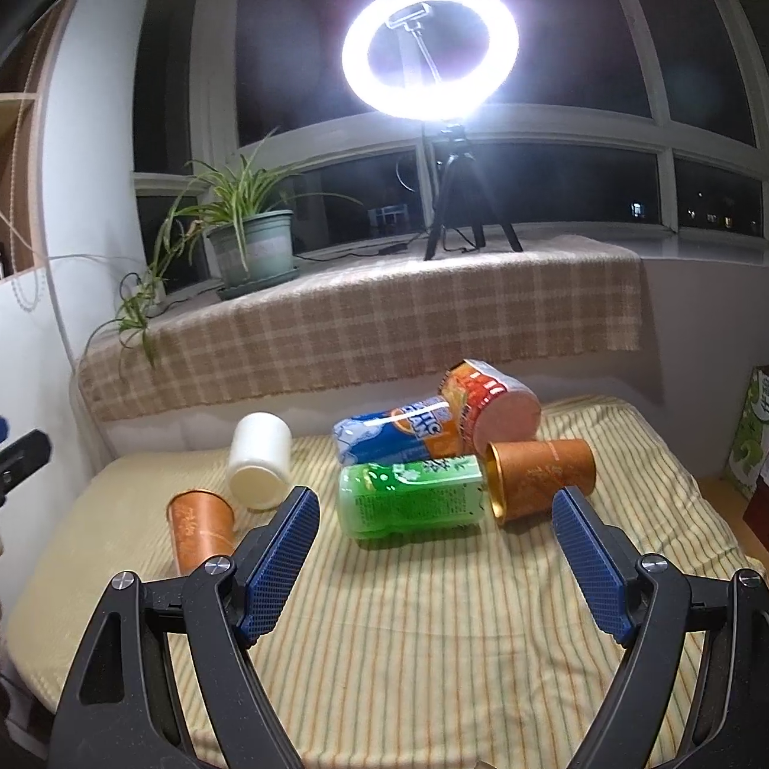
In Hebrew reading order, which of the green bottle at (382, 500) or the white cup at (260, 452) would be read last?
the white cup
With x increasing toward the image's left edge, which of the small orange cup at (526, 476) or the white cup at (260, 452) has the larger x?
the white cup
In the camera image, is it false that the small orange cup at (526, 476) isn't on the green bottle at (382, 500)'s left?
no
